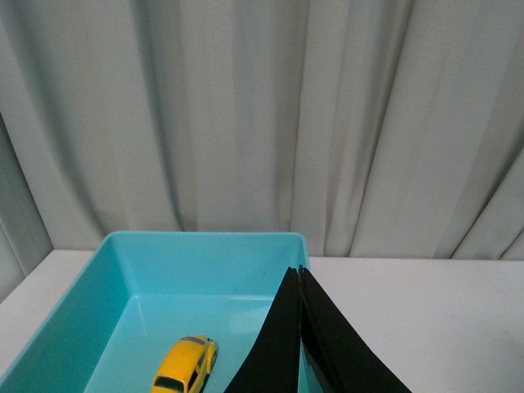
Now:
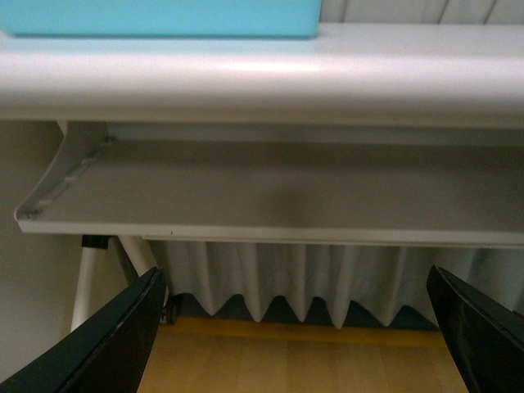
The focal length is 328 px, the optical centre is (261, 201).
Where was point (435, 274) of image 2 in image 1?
on the gripper
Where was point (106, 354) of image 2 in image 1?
on the gripper
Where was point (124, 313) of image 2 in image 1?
on the gripper
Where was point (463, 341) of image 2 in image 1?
on the gripper
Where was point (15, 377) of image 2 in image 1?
on the gripper
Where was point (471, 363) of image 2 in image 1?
on the gripper
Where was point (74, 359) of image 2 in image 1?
on the gripper
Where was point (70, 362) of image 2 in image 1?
on the gripper
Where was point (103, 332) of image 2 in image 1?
on the gripper
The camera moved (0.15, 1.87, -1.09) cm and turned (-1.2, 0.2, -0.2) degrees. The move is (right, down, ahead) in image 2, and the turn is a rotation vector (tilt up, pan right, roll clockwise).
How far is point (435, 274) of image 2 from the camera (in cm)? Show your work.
In image 1: it moves with the camera, so can't triangulate
Depth ≈ 9.7 cm
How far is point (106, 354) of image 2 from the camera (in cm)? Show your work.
In image 1: it moves with the camera, so can't triangulate
Depth ≈ 6.9 cm
